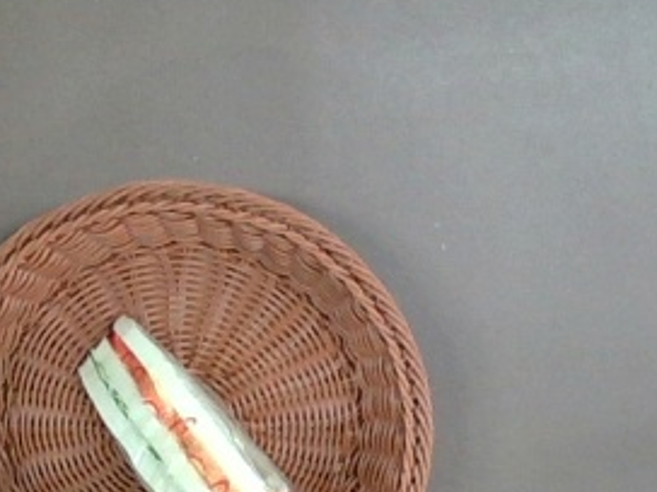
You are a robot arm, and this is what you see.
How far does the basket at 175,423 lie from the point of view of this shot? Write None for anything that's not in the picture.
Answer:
487 mm or so.
